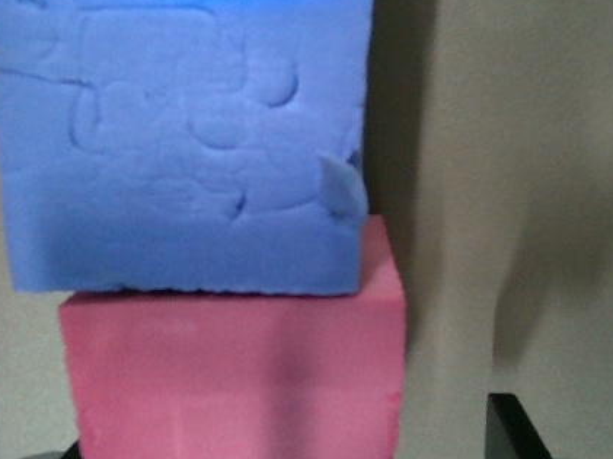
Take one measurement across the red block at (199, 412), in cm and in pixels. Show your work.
Actual size ≈ 5.8 cm
Edge pixels: (78, 432), (402, 381)
Apparent size = sqrt((402 - 78)^2 + (432 - 381)^2) = 328 px
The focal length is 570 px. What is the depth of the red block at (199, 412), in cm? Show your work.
Distance = focal length * actual size / apparent size = 570 * 5.8 / 328 = 10.1 cm
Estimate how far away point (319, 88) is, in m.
0.088
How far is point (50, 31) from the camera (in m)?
0.085
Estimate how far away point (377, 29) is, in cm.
14.1
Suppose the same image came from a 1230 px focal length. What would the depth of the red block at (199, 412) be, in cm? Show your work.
Distance = focal length * actual size / apparent size = 1230 * 5.8 / 328 = 21.8 cm
